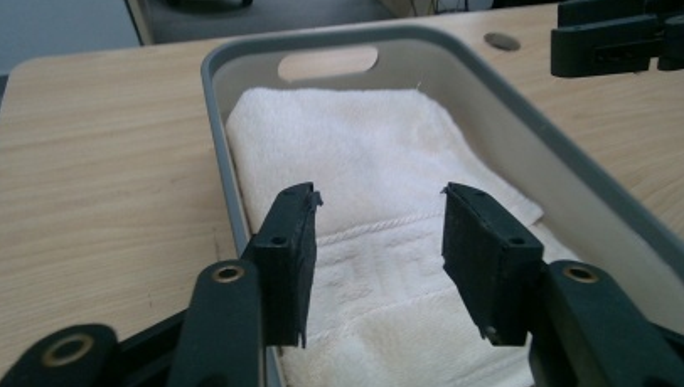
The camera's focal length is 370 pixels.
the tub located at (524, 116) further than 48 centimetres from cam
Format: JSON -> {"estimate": false}
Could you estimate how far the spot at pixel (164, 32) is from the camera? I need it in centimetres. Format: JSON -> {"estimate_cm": 151.1}
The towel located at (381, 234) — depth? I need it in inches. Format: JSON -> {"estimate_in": 7.5}
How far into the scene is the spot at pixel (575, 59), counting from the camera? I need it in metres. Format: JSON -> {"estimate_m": 0.178}
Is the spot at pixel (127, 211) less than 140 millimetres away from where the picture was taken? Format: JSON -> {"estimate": false}
